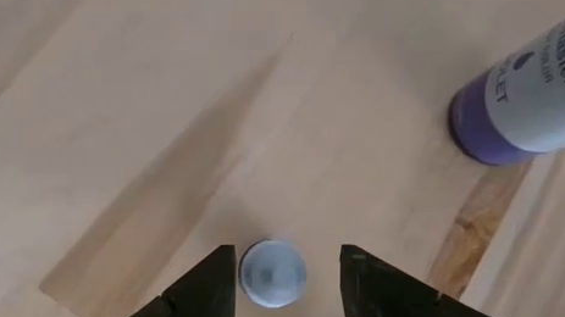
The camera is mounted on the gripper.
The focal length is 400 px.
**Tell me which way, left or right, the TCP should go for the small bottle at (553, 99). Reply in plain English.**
To bring the tool in line with the small bottle at (553, 99), nudge it right.

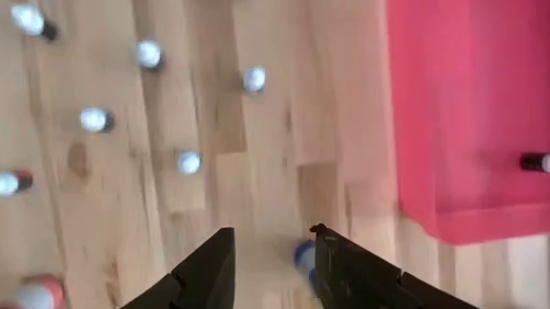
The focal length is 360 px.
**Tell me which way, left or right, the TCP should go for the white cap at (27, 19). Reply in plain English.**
To bring the tool in line with the white cap at (27, 19), nudge it left.

